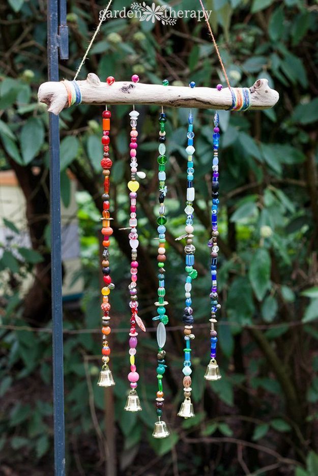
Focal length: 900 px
Please work out how wide the leaf located at x=260, y=272 is. Roughly is fine. Write numbers in words.
Answer:
Four centimetres.
hmm, the beaded strand located at x=160, y=303 or the leaf located at x=260, y=272, which one is actually larger
Answer:
The beaded strand.
What's larger, the beaded chain located at x=188, y=265 or the driftwood branch?
Answer:
The beaded chain.
Does the beaded chain located at x=188, y=265 measure wider than 3.6 centimetres across? Yes or no?
Answer:
No.
which one closer to camera, the beaded chain located at x=188, y=265 or the leaf located at x=260, y=272?
Answer:
The beaded chain.
